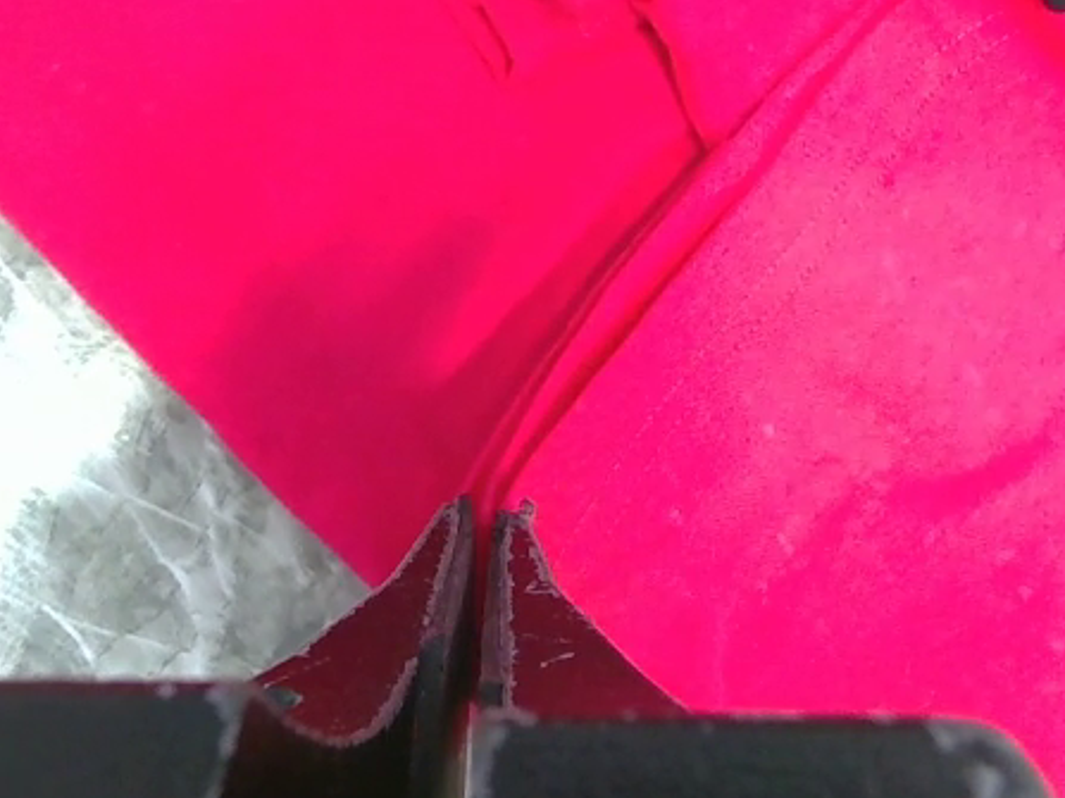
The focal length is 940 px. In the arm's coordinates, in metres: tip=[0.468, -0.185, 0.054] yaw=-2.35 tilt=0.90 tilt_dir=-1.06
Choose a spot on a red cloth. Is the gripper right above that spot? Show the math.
Red cloth: at (680, 194)
Going straight down, the gripper lands at: (440, 506)
Error right in the picture ≈ 0.046 m
Error up in the picture ≈ 0.062 m
Picture right, in the arm's axes = (cos(yaw), sin(yaw)) = (cos(-2.35), sin(-2.35)) = (-0.703, -0.711)
Picture up, in the arm's axes = (-sin(yaw), cos(yaw)) = (0.711, -0.703)
Move = error right × picture right + error up × picture up = 0.046 × (-0.703, -0.711) + 0.062 × (0.711, -0.703) = (0.012, -0.076) m
Goal = tip + move = (0.468, -0.185) + (0.012, -0.076) = (0.480, -0.261) m
Distance to move = √(0.012² + (-0.076)²) = 0.077 m
Lined up (within 0.02 m)? 0.077 ≥ 0.02, so no
